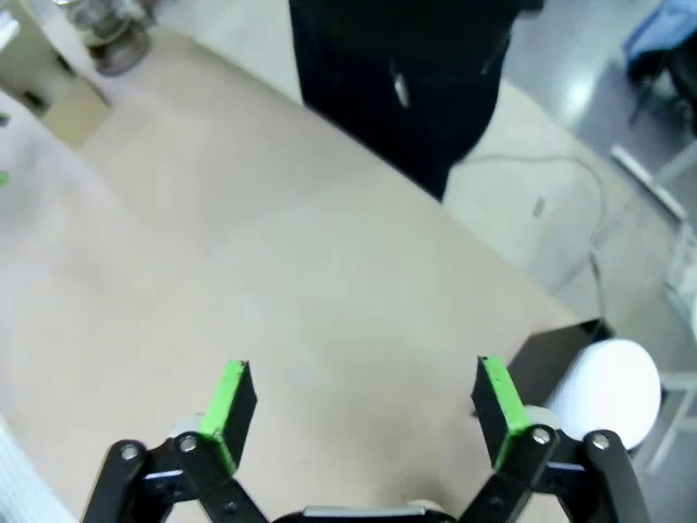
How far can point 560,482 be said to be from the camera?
0.08 m

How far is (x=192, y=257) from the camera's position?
0.42 meters

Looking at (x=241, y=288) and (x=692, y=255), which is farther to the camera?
(x=692, y=255)

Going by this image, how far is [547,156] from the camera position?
1.46m

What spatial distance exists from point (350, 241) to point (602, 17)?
2.57 m

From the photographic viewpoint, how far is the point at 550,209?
4.574ft

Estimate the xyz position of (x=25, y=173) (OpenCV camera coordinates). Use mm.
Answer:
(-489, -147, 446)

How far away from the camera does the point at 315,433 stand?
38.6 centimetres

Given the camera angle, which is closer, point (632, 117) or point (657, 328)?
point (657, 328)

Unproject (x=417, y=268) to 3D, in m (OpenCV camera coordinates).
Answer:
(0.075, -0.002, 0.425)

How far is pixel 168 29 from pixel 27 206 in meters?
0.34

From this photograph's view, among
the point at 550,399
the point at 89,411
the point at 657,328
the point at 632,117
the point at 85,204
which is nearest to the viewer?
the point at 550,399

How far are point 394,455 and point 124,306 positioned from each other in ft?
1.13

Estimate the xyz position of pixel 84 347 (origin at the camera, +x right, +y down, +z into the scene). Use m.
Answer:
(-0.318, 0.092, 0.398)

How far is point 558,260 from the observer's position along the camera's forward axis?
4.393 ft

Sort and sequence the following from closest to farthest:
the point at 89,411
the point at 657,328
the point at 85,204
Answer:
the point at 89,411 → the point at 85,204 → the point at 657,328

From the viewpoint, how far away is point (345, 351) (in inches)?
15.95

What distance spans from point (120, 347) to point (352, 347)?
26.7 cm

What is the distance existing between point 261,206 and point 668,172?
5.793 feet

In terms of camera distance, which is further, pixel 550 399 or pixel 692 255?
pixel 692 255

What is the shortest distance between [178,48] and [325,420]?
1.788ft

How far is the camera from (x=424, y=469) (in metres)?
0.38

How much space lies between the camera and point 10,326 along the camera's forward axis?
1.309 ft
